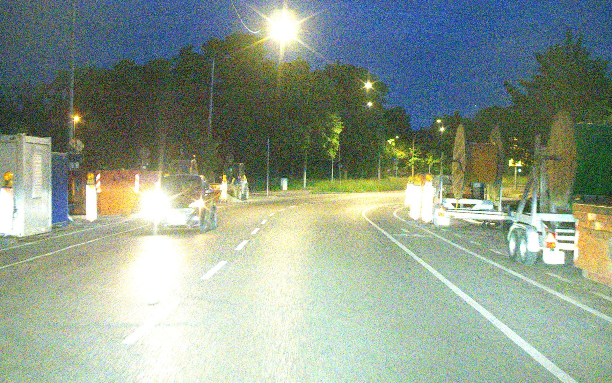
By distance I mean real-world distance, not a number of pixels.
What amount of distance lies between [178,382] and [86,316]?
385cm

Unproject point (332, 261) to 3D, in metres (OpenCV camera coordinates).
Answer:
(0.49, 1.24, 18.51)

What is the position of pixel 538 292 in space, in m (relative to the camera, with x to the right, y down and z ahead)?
(3.17, 1.41, 14.76)

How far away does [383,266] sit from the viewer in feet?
58.6

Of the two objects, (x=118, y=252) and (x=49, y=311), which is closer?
(x=49, y=311)

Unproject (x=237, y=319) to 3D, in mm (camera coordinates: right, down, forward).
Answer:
(-698, 1380, 11542)

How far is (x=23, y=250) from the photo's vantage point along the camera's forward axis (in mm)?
21264

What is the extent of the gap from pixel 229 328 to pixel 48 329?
1.80 meters

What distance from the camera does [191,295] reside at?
1366 centimetres

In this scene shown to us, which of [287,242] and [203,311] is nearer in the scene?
[203,311]

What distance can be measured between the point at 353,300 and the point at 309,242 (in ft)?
32.5

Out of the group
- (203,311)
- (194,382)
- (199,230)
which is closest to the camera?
(194,382)

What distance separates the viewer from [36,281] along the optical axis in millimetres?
15428

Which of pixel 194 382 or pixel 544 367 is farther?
pixel 544 367

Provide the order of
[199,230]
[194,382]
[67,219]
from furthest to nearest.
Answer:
[67,219] → [199,230] → [194,382]

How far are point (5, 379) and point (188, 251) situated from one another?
39.8 ft

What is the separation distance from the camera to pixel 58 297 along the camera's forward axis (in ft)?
44.1

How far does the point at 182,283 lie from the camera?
15079mm

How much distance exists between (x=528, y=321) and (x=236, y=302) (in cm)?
343

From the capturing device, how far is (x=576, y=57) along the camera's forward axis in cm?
6681

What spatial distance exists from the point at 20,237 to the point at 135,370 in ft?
55.6

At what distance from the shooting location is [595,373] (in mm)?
8844

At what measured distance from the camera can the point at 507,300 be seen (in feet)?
45.0
